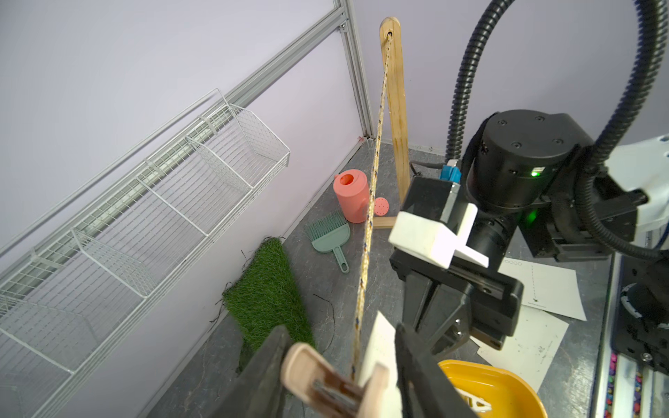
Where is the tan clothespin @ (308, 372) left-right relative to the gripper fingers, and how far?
1.0 cm to the left
